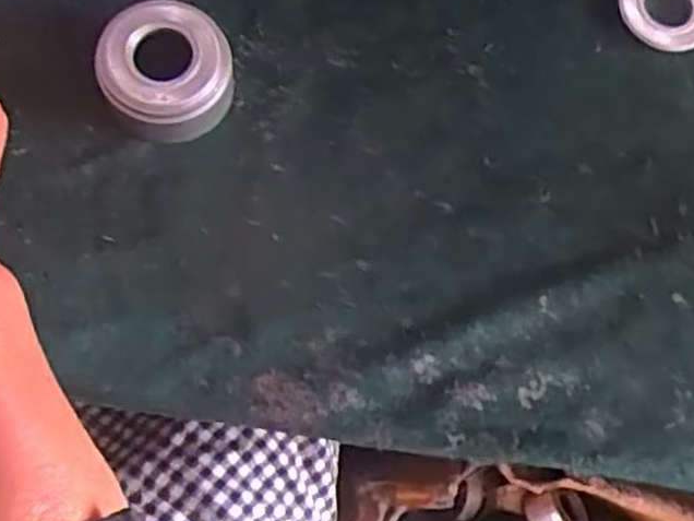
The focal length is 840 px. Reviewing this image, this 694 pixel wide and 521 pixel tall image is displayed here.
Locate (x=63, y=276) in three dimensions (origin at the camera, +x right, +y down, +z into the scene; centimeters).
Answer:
(-14.1, 0.8, 42.2)

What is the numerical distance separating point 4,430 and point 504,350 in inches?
9.43

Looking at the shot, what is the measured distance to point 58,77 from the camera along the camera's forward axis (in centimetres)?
45.0

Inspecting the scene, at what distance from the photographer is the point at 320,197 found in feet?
1.47

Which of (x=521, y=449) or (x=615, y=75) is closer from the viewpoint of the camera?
(x=521, y=449)

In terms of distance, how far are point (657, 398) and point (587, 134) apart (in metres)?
0.15

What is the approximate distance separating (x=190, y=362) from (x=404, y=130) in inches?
6.62

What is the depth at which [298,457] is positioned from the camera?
545 mm

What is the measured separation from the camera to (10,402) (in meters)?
0.32

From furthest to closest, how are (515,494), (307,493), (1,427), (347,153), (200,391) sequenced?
(515,494), (307,493), (347,153), (200,391), (1,427)

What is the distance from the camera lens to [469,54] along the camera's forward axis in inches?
18.80

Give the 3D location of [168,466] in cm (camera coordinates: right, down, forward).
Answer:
(-10.7, 12.4, 50.9)

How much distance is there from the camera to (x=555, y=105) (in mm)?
477

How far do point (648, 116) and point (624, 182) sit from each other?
0.143 ft

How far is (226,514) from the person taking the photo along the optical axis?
19.75 inches

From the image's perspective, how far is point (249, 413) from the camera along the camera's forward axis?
413mm

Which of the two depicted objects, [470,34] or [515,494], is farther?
[515,494]

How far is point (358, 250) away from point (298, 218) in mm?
36

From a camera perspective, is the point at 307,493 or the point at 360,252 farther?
the point at 307,493

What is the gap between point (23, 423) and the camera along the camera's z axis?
318 millimetres

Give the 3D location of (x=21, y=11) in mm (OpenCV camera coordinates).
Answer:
(-178, -136, 460)

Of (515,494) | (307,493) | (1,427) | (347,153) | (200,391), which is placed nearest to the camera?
(1,427)

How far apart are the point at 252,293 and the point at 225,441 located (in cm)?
13.6
